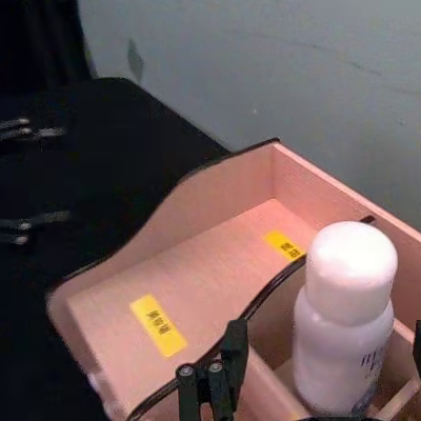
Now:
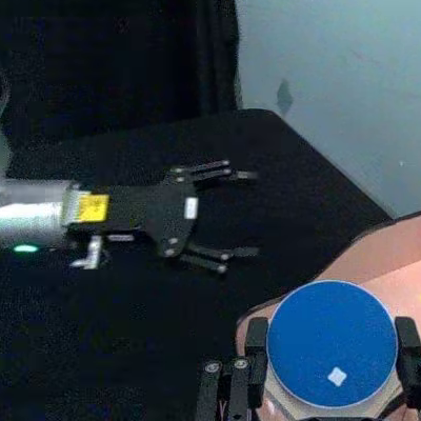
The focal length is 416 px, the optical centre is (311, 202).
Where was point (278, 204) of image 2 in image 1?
[130, 173]
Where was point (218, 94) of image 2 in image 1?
[63, 66]
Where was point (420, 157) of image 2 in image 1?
[269, 100]
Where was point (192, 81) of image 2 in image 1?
[26, 53]
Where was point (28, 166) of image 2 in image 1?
out of view
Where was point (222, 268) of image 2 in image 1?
[22, 239]
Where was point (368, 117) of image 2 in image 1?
[216, 66]
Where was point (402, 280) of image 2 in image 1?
[245, 223]
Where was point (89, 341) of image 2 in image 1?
out of view
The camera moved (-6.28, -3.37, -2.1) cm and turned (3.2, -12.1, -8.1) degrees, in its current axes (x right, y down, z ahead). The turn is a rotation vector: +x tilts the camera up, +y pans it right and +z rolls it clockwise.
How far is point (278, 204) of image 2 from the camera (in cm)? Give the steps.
Match in image 1: (130, 173)
Lens distortion: small
Without the rotation = (130, 173) rotated by (-3.2, 12.1, 8.1) degrees = (231, 180)
Disparity in x = 231 - 278 = -47 px
Pixels from centre = 231 - 311 = -80 px
Depth = (focal length * move right - pixels from centre * move ahead) / disparity = (416 * (-6.28) - (-80) * (-2.1)) / (-47) = (-2612.48 - 168) / (-47) = -2780.48 / (-47) = 59.2 cm
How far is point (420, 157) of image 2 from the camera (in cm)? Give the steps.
Match in image 1: (269, 100)
Lens distortion: small
Without the rotation = (269, 100) rotated by (-3.2, 12.1, 8.1) degrees = (370, 125)
Disparity in x = 370 - 420 = -50 px
Pixels from centre = 370 - 311 = 59 px
Depth = (focal length * move right - pixels from centre * move ahead) / disparity = (416 * (-6.28) - 59 * (-2.1)) / (-50) = (-2612.48 - (-123.9)) / (-50) = -2488.58 / (-50) = 49.8 cm
